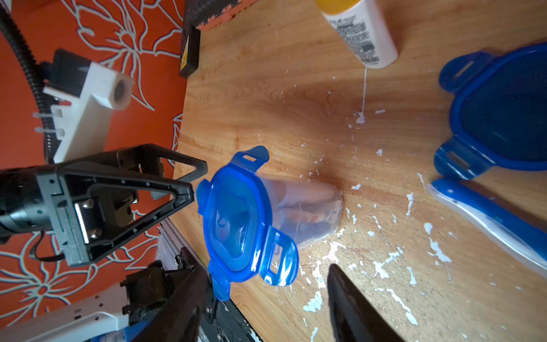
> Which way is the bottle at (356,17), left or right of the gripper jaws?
For the bottle at (356,17), it's right.
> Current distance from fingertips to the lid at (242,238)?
About 5.0 centimetres straight-line.
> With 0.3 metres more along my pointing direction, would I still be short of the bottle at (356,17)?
no
